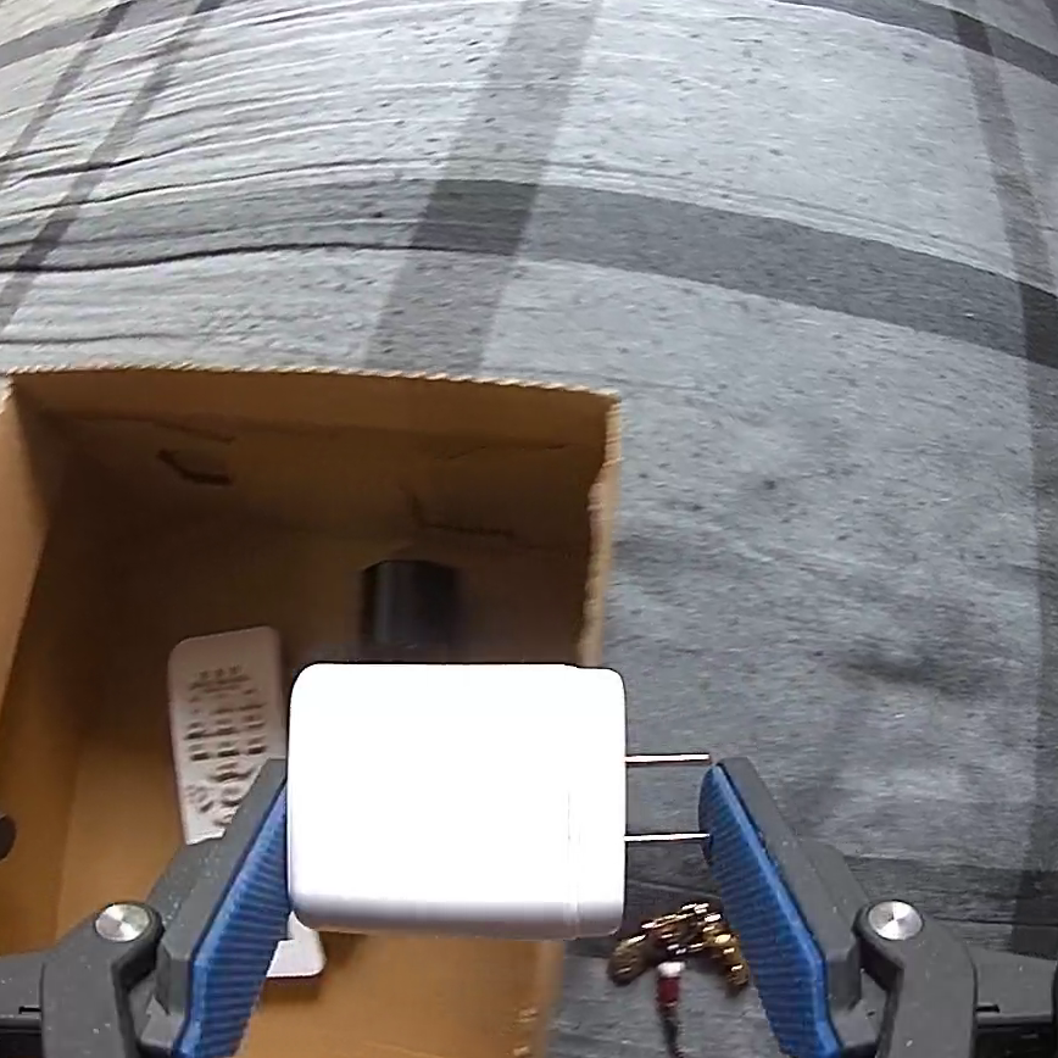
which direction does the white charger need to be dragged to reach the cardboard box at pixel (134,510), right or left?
left

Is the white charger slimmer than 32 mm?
no

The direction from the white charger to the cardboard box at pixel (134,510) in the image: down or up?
up

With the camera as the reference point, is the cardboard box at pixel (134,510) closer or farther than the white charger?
farther

